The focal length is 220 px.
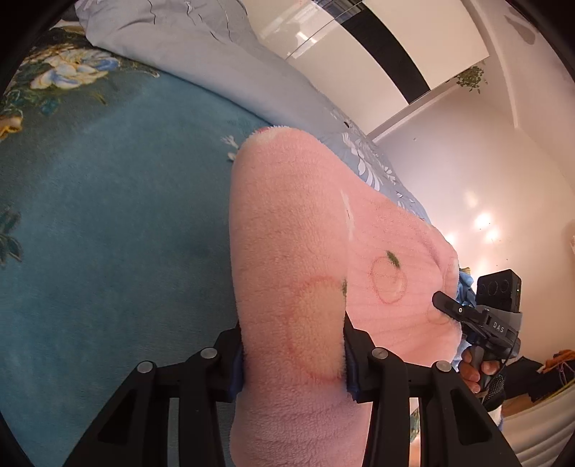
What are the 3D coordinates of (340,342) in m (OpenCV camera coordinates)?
(0.021, 0.038, 0.088)

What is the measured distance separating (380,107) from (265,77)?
1.606 meters

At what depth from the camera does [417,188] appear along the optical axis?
2.460 m

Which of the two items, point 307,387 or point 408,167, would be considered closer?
point 307,387

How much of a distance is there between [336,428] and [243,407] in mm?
41

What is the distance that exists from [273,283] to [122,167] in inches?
8.56

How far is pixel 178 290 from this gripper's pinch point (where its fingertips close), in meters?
0.106

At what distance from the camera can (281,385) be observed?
76 millimetres

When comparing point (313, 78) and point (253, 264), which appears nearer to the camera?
point (253, 264)

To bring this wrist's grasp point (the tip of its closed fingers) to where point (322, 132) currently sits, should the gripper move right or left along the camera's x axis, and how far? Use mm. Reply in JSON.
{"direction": "right", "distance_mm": 80}

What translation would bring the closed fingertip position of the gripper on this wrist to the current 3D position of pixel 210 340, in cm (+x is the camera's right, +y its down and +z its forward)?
(-7.0, 4.1, 4.1)

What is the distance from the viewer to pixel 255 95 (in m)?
0.391

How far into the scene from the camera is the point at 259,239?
0.099 m

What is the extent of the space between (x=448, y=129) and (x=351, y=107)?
1.890m

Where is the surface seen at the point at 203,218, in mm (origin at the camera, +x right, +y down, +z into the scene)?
(-96, -38, 227)

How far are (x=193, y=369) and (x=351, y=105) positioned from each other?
80.69 inches

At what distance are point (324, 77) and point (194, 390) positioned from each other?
1920 millimetres

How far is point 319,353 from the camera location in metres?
0.082

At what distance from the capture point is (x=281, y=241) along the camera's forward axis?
0.328 feet

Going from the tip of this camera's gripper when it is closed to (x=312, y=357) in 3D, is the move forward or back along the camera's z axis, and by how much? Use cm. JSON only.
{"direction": "back", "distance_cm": 5.0}

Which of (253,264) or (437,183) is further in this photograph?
(437,183)

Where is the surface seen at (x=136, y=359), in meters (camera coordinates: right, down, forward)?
(-0.114, 0.078, 0.119)

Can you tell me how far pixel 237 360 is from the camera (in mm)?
78

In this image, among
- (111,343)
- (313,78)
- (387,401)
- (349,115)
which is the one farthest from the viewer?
(349,115)

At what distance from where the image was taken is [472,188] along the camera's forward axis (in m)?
1.838

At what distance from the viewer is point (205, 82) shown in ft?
1.080

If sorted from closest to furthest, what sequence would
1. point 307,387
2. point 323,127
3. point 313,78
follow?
point 307,387, point 323,127, point 313,78
